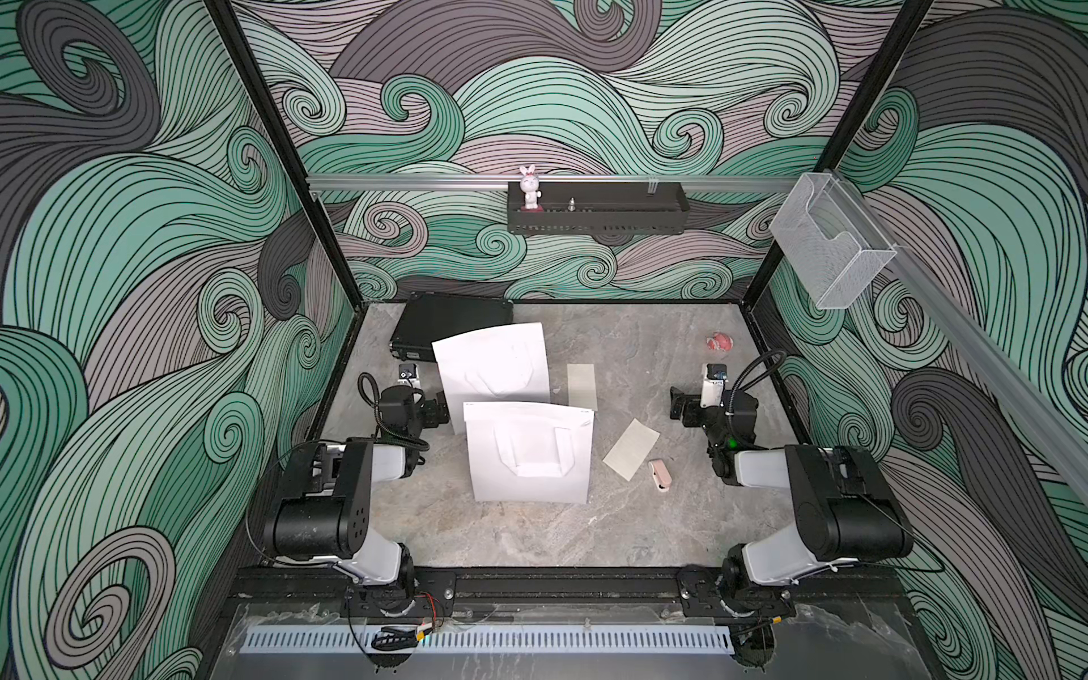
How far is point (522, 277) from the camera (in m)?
1.204
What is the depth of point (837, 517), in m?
0.450
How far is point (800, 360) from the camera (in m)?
1.051
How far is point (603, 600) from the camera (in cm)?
75.5
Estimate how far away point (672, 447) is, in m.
0.939
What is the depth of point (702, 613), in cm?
73.6
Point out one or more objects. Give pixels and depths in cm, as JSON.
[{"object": "black base rail", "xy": [844, 593], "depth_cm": 75.6}]
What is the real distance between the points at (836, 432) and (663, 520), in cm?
45.4
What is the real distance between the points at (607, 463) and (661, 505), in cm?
13.4
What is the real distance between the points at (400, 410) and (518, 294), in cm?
61.7
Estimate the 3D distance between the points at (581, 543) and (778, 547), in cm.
36.2
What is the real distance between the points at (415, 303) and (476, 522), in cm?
61.4
